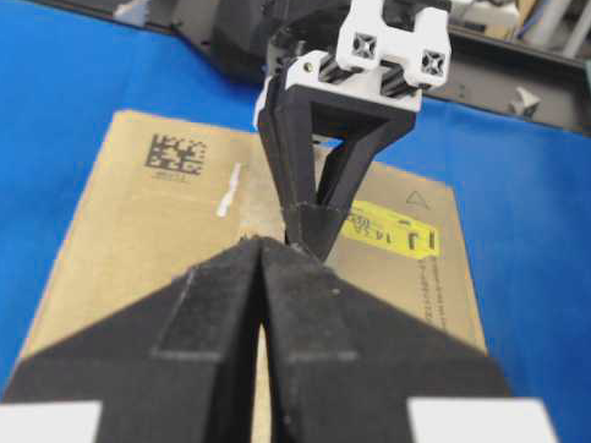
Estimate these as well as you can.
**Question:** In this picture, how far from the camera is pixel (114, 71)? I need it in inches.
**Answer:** 26.9

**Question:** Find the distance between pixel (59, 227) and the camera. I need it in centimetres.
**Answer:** 52.4

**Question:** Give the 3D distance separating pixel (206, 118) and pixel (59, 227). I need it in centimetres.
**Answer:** 18.7

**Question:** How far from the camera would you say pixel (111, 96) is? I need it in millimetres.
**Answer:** 655

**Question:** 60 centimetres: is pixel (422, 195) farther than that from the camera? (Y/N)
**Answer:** N

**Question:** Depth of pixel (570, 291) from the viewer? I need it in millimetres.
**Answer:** 617

